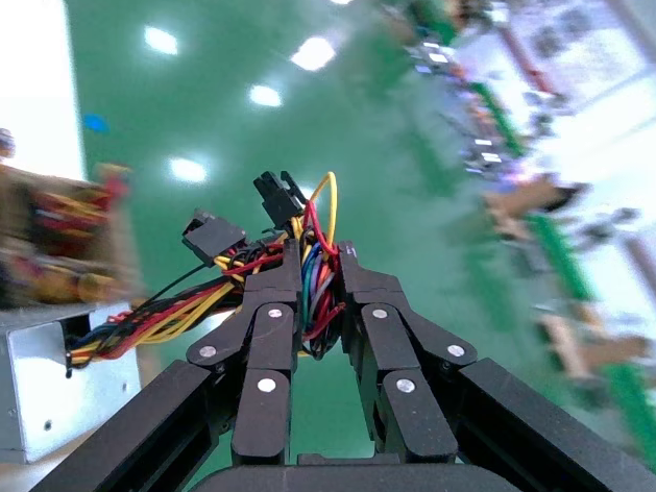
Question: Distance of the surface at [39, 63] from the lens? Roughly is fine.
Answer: 0.86 m

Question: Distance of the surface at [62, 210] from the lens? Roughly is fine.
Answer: 0.45 m

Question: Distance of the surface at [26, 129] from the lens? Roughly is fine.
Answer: 0.78 m

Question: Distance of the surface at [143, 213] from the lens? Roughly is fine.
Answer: 1.68 m

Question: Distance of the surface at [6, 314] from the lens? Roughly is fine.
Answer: 0.36 m

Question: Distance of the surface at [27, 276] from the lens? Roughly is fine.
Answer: 0.38 m

